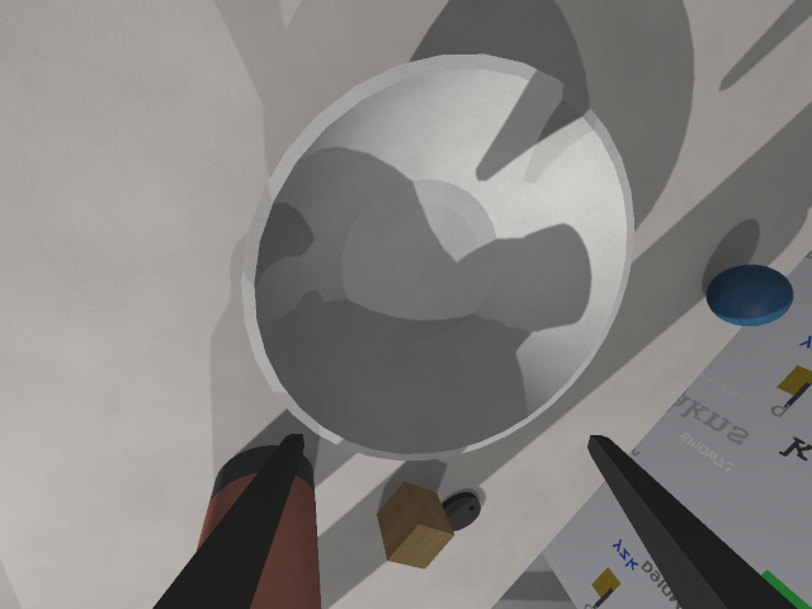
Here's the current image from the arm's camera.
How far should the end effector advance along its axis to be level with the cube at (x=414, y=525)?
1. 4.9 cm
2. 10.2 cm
1

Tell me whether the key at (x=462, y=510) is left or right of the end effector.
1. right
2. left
1

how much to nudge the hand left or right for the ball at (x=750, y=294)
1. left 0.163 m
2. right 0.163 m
2

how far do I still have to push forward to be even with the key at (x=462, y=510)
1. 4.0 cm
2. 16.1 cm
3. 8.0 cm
3

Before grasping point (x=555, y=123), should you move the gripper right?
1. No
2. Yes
2

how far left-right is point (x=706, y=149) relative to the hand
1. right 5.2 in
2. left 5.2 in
1

